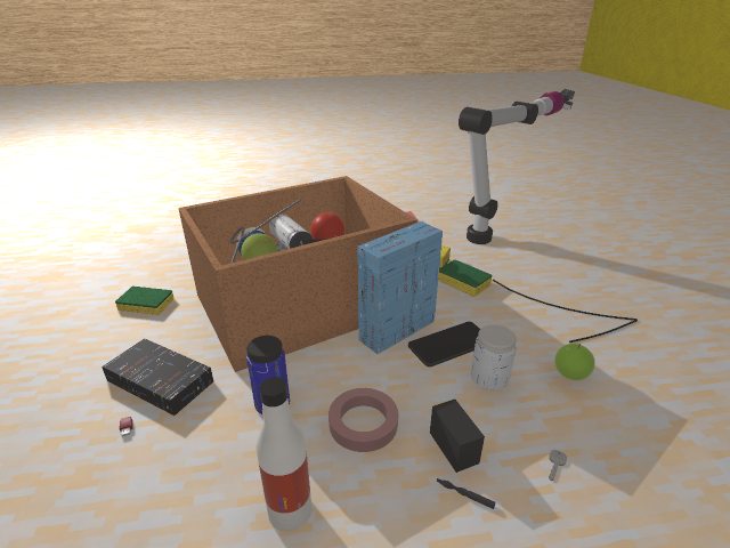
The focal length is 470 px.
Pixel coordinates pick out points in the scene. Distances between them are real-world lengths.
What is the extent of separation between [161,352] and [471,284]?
669 millimetres

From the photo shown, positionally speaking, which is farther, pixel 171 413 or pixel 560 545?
pixel 171 413

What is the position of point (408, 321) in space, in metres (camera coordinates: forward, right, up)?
(0.950, 0.088, -0.095)

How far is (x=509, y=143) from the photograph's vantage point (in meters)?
2.20

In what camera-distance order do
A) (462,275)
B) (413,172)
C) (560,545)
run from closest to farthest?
1. (560,545)
2. (462,275)
3. (413,172)

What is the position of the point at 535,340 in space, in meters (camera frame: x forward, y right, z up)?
(0.960, 0.347, -0.136)

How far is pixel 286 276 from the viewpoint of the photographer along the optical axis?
843 mm

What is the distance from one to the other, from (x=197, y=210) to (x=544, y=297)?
2.624 feet

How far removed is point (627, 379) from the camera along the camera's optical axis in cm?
86.4

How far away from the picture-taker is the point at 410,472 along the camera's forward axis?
0.70 m

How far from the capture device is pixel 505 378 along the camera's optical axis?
0.83 meters

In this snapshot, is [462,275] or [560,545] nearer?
[560,545]

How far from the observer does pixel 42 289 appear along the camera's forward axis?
112.7cm

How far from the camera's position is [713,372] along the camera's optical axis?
88.0 cm

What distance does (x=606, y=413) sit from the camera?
2.607 ft

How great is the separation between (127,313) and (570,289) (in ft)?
3.35

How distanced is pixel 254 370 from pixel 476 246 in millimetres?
787
